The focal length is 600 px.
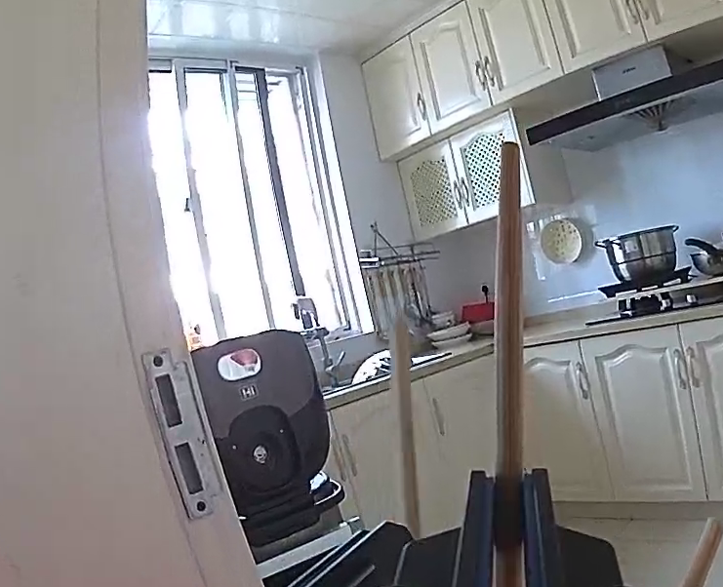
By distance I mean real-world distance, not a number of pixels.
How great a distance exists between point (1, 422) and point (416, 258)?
274.6 cm

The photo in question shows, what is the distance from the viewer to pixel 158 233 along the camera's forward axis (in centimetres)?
51.0

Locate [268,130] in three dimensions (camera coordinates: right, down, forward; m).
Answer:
(-0.468, -0.777, 2.817)

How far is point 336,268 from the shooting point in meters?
2.912

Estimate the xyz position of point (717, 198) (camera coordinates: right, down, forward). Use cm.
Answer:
(140.5, -41.2, 210.1)

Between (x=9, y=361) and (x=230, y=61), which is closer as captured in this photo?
(x=9, y=361)

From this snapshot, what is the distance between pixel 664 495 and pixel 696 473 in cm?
17.3

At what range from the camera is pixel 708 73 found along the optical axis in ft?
5.647

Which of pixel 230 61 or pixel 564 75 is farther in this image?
pixel 230 61

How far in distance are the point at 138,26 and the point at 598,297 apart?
7.973 feet

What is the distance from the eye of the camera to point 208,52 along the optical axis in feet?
8.663

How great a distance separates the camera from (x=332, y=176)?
2.899 metres

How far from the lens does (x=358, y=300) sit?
2854mm

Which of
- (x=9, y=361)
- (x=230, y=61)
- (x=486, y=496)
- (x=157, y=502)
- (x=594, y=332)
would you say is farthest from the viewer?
(x=230, y=61)

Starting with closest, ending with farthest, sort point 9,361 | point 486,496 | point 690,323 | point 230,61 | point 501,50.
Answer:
point 486,496, point 9,361, point 690,323, point 501,50, point 230,61

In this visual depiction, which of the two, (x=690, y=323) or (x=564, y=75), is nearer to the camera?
(x=690, y=323)

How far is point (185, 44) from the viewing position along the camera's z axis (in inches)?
98.79

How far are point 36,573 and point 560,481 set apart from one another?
228.7 cm

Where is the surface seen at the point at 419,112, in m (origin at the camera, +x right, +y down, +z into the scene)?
(0.252, -0.877, 2.833)

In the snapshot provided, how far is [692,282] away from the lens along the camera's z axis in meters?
1.942

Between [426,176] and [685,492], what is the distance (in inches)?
75.50

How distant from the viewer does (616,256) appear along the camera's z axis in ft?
7.242

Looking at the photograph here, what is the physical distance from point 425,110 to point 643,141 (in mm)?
1030
